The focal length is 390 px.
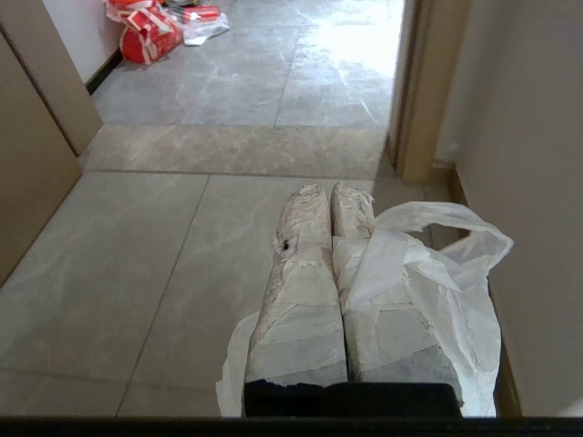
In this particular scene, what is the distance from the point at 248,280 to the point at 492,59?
0.692 m

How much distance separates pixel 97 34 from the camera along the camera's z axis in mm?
1591

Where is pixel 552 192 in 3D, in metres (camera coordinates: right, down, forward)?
(0.374, -0.037, 0.558)

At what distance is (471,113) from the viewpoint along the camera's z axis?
0.898m

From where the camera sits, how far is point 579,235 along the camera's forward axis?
49.6cm

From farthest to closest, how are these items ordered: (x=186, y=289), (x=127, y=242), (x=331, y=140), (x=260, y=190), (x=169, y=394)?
(x=331, y=140) > (x=260, y=190) > (x=127, y=242) > (x=186, y=289) > (x=169, y=394)

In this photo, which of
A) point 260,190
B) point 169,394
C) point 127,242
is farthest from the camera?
point 260,190

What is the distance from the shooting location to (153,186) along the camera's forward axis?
1.148 m

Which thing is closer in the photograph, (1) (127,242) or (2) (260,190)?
(1) (127,242)

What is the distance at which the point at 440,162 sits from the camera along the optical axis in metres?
1.032

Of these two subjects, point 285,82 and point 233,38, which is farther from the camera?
point 233,38

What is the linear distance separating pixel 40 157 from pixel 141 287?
46.8 centimetres

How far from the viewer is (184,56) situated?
1721mm

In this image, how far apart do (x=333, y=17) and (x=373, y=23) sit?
20.3 cm

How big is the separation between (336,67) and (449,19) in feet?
2.731

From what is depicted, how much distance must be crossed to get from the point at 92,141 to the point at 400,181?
1012 mm

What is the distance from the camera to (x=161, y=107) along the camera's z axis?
1.446 metres

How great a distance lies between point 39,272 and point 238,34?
1.385 metres

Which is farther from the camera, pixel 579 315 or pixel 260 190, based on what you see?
pixel 260 190

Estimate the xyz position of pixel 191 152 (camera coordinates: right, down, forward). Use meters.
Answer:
(-0.317, -0.210, 1.248)

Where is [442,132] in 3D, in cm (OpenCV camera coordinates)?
(37.2, -21.2, 96.8)

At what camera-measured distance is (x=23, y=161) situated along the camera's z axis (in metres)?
0.989

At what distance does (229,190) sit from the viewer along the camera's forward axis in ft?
3.658
